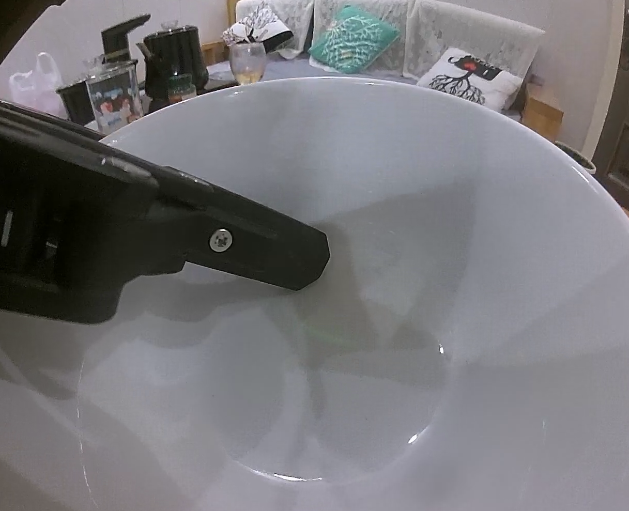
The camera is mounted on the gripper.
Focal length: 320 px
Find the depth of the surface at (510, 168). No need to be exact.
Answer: It's about 7 centimeters away.
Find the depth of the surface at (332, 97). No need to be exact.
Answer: It's about 9 centimeters away.
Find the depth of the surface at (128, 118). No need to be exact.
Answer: It's about 31 centimeters away.
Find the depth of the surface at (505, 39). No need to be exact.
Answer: It's about 101 centimeters away.
